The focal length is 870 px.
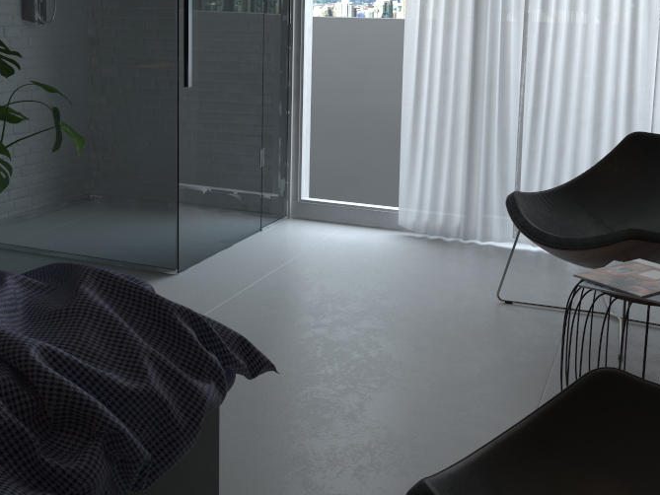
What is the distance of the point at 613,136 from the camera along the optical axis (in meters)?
4.13

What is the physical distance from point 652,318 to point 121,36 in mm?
2482

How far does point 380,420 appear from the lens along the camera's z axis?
260 centimetres

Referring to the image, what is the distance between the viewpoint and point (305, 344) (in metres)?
3.14

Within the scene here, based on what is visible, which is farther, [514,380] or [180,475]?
[514,380]

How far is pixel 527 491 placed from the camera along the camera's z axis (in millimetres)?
1636

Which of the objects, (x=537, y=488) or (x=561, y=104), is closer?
(x=537, y=488)

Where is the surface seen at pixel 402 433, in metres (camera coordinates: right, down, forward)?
(0.20, 0.51, 2.53)

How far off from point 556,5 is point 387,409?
233 cm

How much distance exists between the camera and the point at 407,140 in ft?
14.9

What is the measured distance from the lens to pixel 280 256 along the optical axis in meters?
4.19

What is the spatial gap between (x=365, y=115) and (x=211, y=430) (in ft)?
9.59

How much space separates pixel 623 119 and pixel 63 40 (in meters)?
2.63

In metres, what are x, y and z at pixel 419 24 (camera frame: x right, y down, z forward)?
(0.45, -1.12, 4.29)

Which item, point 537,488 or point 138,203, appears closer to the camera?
point 537,488

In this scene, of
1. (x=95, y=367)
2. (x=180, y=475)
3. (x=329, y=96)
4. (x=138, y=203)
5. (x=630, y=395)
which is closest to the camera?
(x=95, y=367)

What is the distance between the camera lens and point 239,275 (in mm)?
3892

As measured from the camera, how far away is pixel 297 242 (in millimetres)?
4454

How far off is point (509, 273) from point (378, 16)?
5.06 feet

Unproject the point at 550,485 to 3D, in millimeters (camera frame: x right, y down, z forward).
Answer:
(401, 429, 1666)

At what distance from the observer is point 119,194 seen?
390 cm

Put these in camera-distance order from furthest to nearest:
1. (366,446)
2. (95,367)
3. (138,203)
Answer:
(138,203) > (366,446) > (95,367)

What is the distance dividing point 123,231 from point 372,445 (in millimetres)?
1902
